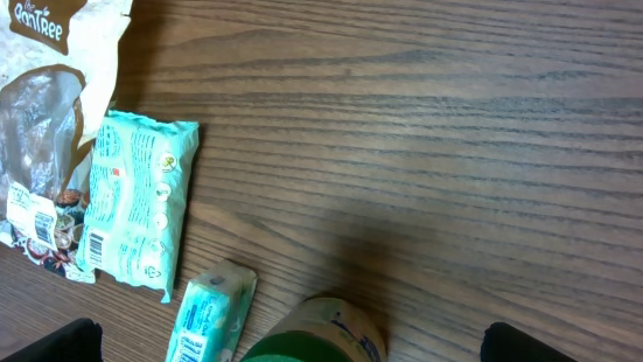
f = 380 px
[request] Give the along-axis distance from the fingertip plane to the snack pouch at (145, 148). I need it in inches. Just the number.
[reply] 6.1
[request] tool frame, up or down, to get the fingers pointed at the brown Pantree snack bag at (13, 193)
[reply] down
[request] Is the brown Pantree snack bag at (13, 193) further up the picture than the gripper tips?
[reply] yes
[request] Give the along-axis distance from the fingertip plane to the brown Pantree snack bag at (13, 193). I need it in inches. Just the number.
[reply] 7.0
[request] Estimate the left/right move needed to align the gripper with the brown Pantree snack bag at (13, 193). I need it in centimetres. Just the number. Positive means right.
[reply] -21.2
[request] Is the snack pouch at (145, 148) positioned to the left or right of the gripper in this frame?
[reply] left
